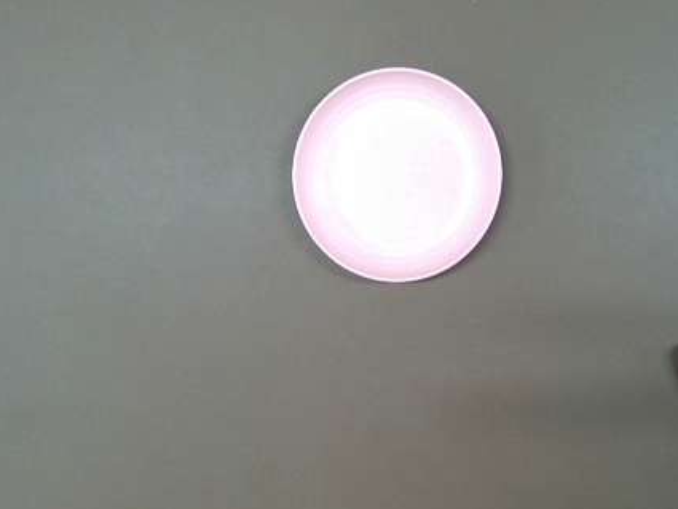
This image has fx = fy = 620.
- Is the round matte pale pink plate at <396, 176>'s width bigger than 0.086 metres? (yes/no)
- Yes
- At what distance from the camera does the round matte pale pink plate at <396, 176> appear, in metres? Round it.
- That's 0.60 metres.
